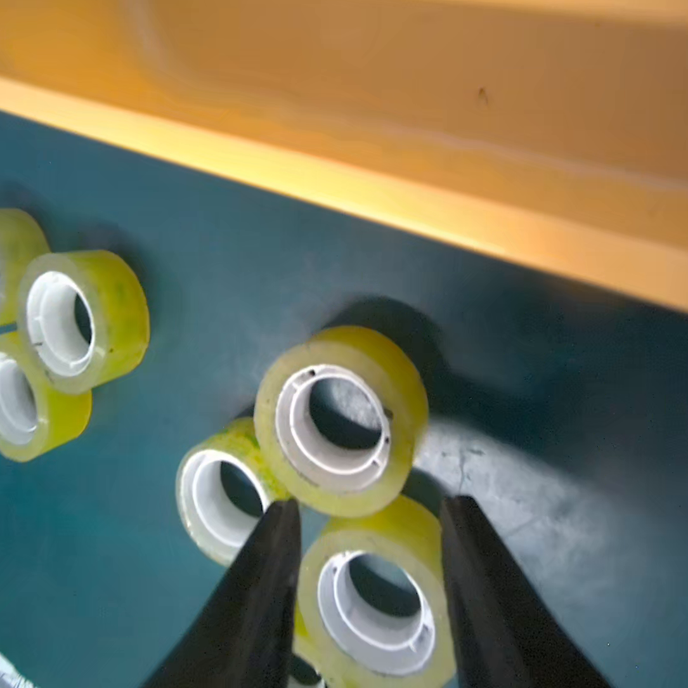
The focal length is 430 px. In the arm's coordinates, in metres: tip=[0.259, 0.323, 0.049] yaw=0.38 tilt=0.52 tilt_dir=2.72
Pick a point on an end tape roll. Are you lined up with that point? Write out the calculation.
End tape roll: at (33, 416)
Where the gripper would land: (391, 488)
Error right in the picture ≈ -0.155 m
Error up in the picture ≈ -0.005 m (measured parallel to the ground, though from here the point appears above the landing spot)
Picture right, in the arm's axes = (cos(yaw), sin(yaw)) = (cos(0.38), sin(0.38)) = (0.929, 0.371)
Picture up, in the arm's axes = (-sin(yaw), cos(yaw)) = (-0.371, 0.929)
Move = error right * picture right + error up * picture up = -0.155 * (0.929, 0.371) + (-0.005) * (-0.371, 0.929) = (-0.142, -0.062) m
Target = tip + move = (0.259, 0.323) + (-0.142, -0.062) = (0.117, 0.261) m
Length of the move = sqrt((-0.142)^2 + (-0.062)^2) = 0.155 m
Lined up (within 0.02 m)? 0.155 >= 0.02, so no
